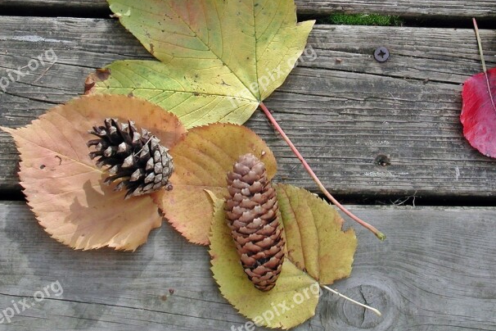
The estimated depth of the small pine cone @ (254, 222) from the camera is four hundred sixty-eight millimetres.
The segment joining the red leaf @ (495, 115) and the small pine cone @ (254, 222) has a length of one hundred sixty millimetres.
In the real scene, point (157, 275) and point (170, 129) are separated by eighty-seven millimetres, point to point.
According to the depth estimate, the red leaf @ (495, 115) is five hundred thirteen millimetres from the camera.
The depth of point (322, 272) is four hundred ninety-five millimetres.
